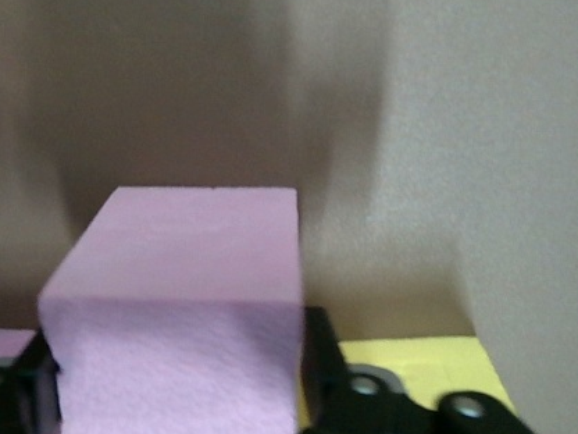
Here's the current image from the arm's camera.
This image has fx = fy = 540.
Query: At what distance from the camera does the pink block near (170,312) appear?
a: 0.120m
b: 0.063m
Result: a
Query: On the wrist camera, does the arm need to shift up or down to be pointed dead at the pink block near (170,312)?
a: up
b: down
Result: a
